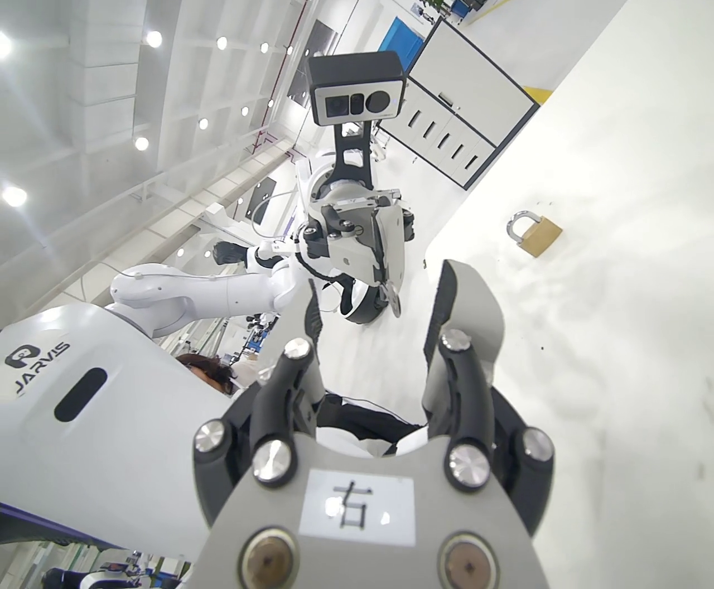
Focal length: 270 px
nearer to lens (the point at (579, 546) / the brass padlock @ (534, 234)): point at (579, 546)
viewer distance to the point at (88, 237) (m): 3.192
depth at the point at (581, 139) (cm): 34.2
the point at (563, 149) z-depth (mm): 367
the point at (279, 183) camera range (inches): 215.1
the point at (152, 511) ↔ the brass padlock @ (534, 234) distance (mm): 582
